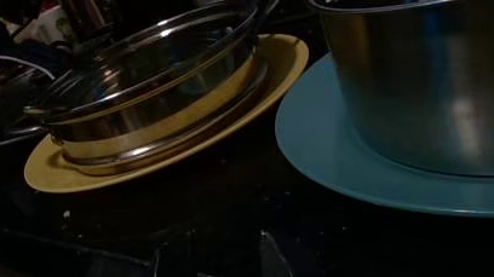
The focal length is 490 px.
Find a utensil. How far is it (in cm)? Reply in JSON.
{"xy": [172, 80], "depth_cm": 26.8}
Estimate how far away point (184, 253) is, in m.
0.09
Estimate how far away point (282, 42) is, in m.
0.33
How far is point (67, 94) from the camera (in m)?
0.36
